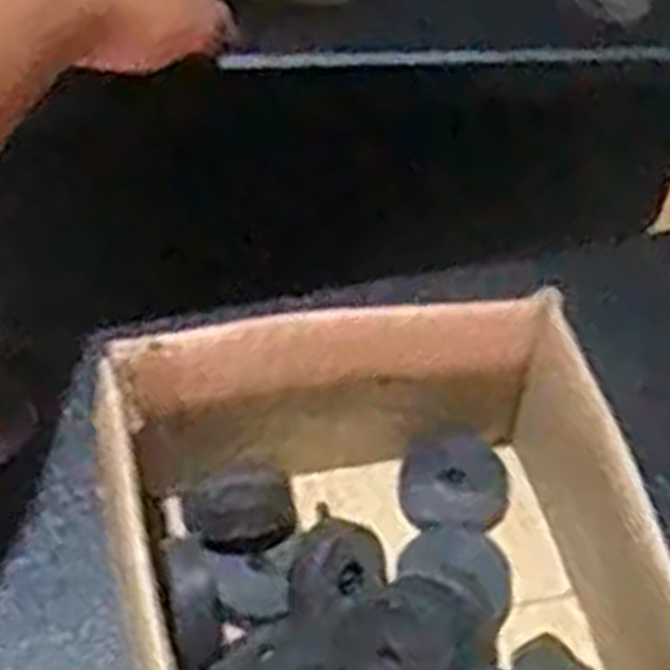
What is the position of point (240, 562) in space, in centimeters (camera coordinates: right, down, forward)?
(-3.2, 7.7, 44.4)

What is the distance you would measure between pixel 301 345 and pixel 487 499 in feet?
0.305

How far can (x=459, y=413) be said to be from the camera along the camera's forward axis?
1.564ft

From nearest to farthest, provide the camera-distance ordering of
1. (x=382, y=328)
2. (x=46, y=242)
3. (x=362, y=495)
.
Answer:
(x=382, y=328)
(x=362, y=495)
(x=46, y=242)

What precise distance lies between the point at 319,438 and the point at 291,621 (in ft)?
0.231

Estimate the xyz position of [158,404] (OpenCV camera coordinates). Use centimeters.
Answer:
(-5.7, 2.3, 42.5)

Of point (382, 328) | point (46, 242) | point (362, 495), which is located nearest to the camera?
point (382, 328)

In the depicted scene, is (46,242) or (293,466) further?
(46,242)

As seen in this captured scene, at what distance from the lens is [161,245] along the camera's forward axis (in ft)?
2.445

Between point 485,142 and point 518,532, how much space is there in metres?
0.345

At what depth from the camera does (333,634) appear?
0.419 m

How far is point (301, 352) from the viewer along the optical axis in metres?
0.435

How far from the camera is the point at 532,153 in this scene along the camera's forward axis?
0.777 metres

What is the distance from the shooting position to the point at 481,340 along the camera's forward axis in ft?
1.462

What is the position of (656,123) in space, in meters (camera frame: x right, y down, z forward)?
(0.184, -0.120, 0.771)

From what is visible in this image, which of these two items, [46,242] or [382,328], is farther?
[46,242]

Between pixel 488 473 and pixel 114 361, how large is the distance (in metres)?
0.145

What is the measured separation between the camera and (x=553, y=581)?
1.532ft

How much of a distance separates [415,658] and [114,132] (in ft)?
1.196

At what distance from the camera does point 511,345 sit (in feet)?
1.475

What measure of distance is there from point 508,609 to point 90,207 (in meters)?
0.359

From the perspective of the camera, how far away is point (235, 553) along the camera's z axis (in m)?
0.442
